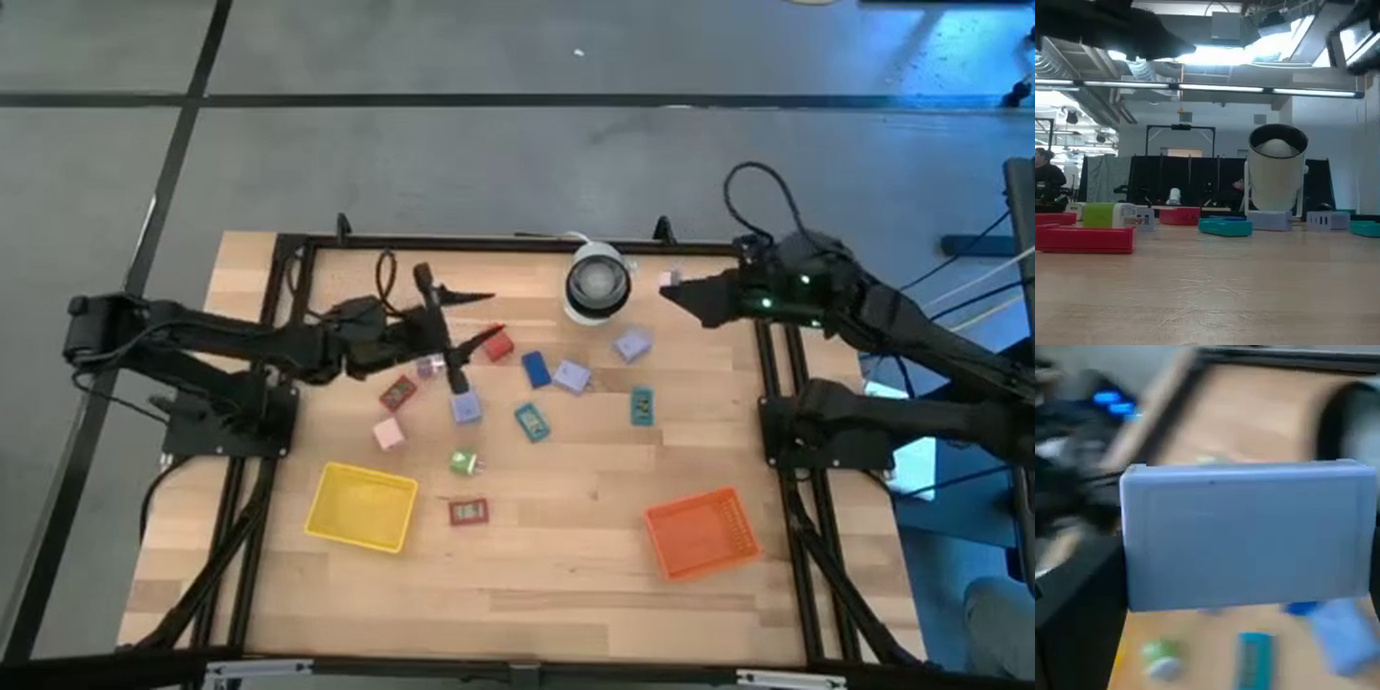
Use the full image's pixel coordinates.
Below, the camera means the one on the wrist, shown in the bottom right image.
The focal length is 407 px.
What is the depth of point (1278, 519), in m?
0.098
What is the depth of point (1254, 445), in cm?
58.2
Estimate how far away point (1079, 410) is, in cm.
236.2
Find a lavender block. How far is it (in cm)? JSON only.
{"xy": [1247, 534], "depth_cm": 9.8}
